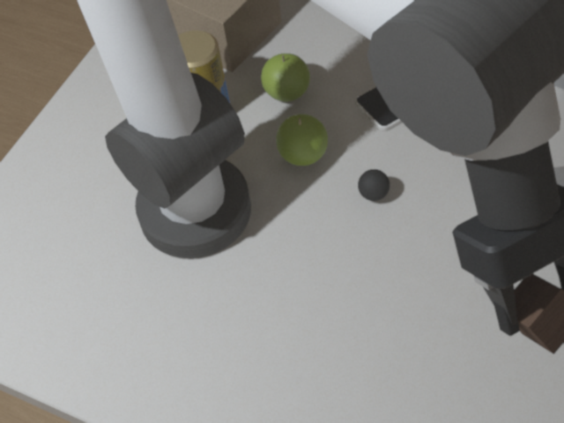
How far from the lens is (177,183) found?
3.440 feet

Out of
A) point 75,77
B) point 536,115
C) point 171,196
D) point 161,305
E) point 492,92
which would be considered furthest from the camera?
point 75,77

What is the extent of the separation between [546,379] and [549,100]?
0.47 meters

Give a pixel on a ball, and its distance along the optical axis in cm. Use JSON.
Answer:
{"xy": [374, 185], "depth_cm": 116.4}

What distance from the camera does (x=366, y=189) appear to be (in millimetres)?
1169

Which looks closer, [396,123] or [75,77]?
[396,123]

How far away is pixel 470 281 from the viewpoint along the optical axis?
3.656 feet

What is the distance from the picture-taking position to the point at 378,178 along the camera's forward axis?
116.6 cm

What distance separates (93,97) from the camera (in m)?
1.34

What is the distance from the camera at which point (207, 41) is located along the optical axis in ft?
3.98

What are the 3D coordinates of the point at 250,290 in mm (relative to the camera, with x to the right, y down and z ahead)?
(-37, 93, 1134)

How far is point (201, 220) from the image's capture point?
1155 millimetres

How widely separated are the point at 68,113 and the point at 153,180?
33.5cm

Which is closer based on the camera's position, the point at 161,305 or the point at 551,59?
the point at 551,59

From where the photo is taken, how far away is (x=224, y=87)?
1257 millimetres

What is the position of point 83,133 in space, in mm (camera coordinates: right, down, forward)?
(-270, -106, 1305)

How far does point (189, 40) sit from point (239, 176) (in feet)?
0.61

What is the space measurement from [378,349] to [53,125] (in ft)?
1.83
